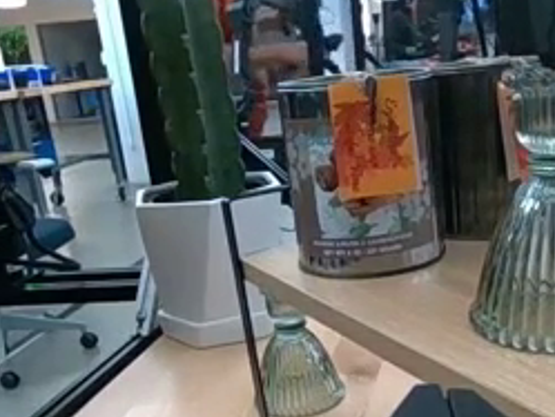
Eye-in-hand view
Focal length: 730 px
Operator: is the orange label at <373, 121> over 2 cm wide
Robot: Yes
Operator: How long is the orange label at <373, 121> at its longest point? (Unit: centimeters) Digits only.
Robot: 5.0
